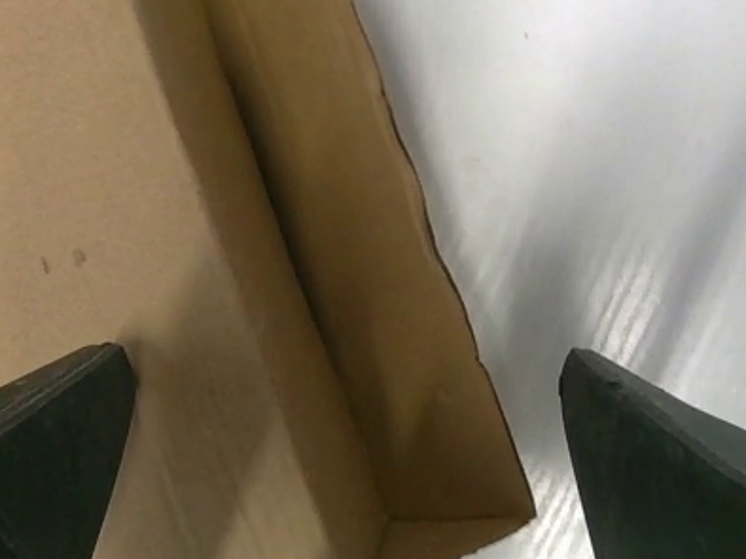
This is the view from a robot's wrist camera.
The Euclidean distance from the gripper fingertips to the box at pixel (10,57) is 9.5cm.
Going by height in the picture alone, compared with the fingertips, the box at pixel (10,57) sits higher.
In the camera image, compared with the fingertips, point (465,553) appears lower.
